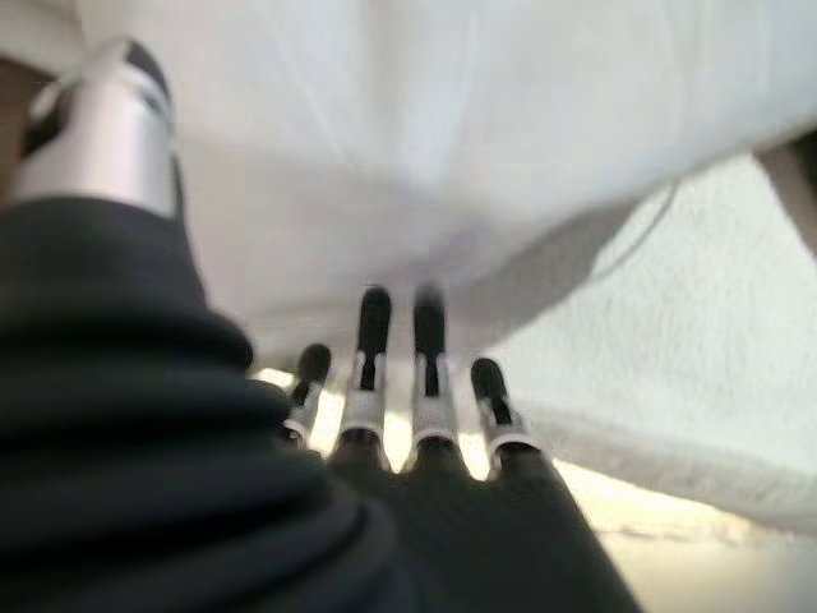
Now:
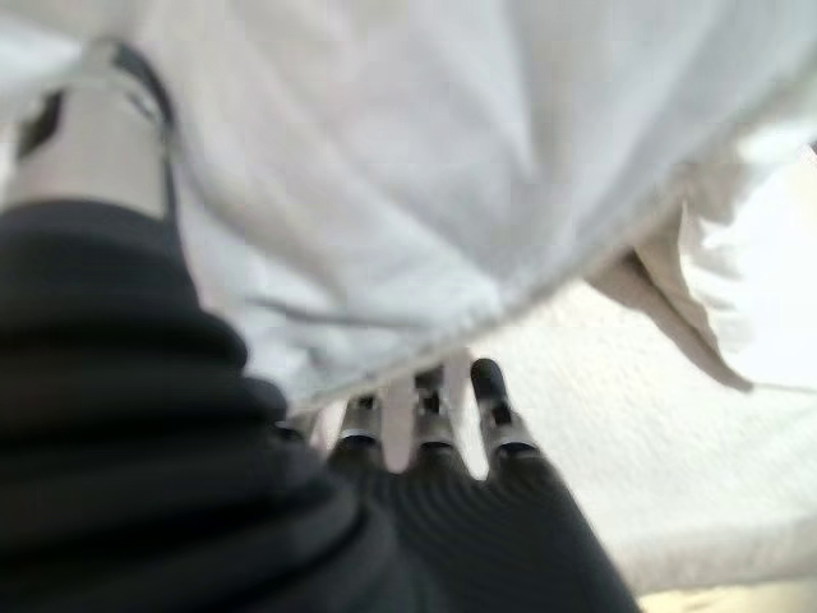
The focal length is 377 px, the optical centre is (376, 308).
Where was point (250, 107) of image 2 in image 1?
out of view
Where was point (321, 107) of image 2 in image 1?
out of view
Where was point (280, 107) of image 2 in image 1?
out of view
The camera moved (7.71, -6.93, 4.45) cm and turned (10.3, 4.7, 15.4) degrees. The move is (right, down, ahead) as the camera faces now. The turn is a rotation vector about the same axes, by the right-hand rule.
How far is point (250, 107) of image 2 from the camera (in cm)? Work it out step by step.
In image 1: out of view, so can't triangulate
Estimated depth ≈ 13.1 cm
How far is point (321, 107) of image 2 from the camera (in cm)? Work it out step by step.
In image 1: out of view, so can't triangulate
Estimated depth ≈ 13.4 cm
